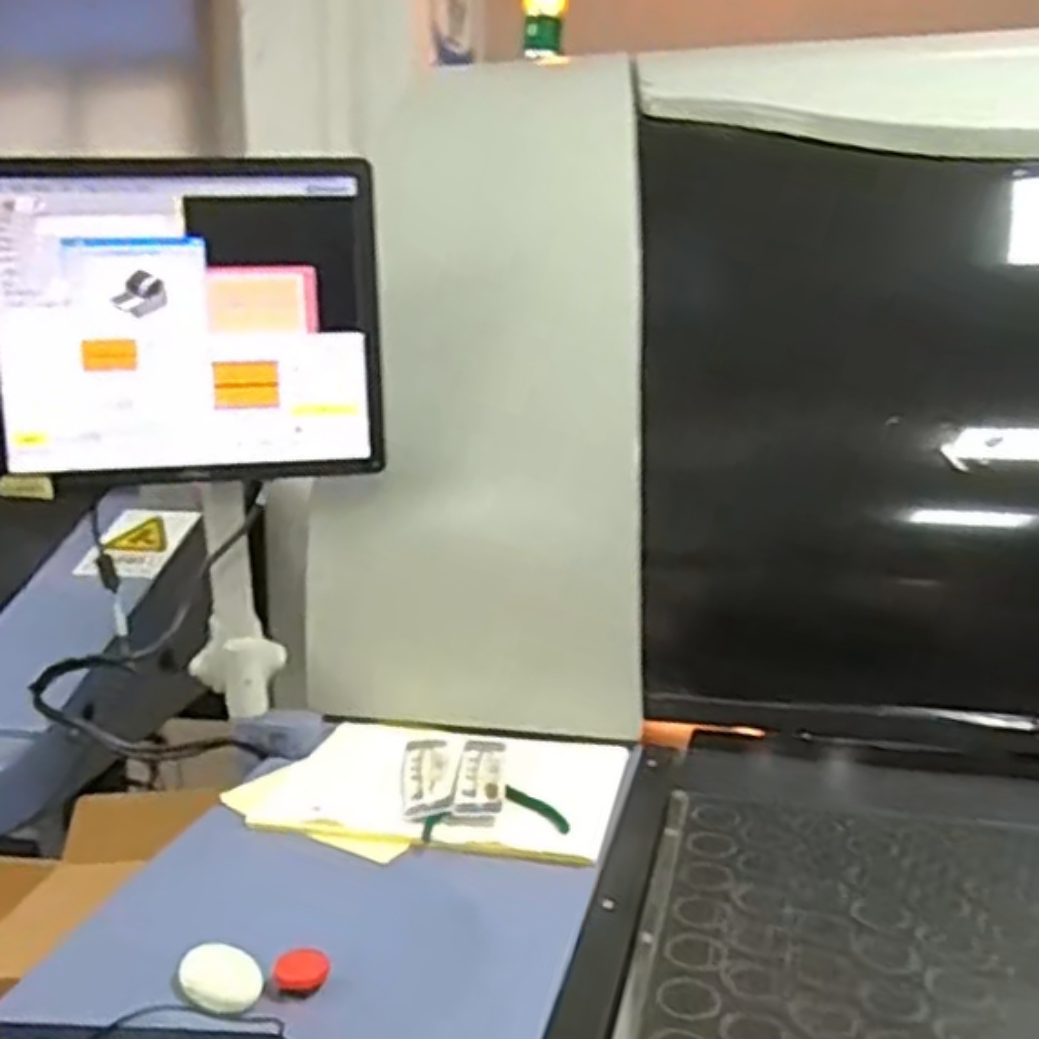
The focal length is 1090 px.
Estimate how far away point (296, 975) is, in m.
0.79
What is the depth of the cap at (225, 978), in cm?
78.7
